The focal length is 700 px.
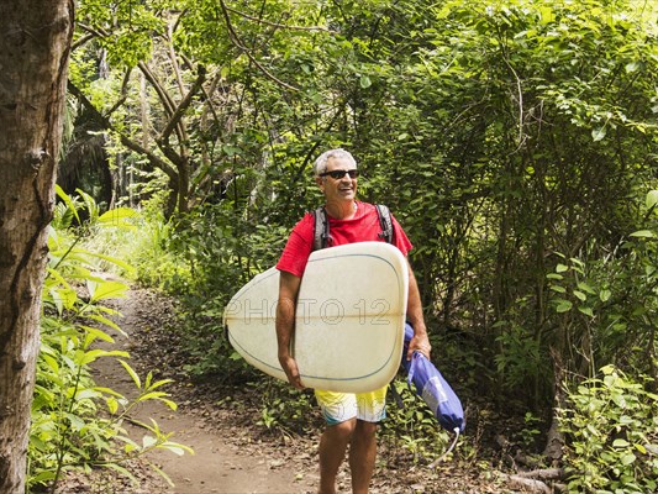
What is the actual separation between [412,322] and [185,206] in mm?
7266

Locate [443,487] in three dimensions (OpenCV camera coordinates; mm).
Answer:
(682, 1425, 4133)

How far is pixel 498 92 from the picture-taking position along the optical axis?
4.53m

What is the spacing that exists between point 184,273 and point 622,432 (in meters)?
5.06

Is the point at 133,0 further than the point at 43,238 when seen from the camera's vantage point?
Yes

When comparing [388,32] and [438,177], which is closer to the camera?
[438,177]

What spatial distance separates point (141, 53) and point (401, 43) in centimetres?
350

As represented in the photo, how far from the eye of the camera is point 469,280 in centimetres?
546

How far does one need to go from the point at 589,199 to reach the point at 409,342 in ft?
6.53

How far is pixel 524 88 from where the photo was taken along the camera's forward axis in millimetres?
4357

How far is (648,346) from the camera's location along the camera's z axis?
419cm

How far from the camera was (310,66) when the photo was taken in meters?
5.34

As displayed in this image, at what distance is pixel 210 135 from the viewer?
617 cm

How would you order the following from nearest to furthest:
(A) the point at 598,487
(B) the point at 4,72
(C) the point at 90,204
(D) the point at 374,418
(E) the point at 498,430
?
(B) the point at 4,72 < (C) the point at 90,204 < (D) the point at 374,418 < (A) the point at 598,487 < (E) the point at 498,430

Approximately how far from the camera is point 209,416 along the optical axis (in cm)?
536

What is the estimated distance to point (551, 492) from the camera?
156 inches

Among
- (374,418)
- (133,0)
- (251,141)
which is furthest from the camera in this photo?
(133,0)

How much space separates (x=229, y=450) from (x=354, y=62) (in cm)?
294

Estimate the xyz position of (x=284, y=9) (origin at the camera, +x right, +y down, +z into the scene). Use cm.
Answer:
(-45, -240, 705)

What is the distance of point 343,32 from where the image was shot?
620 cm

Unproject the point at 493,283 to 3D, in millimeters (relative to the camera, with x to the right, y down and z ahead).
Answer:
(1243, 276, 5263)

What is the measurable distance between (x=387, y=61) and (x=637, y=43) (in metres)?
2.36

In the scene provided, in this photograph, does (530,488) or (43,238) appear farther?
(530,488)
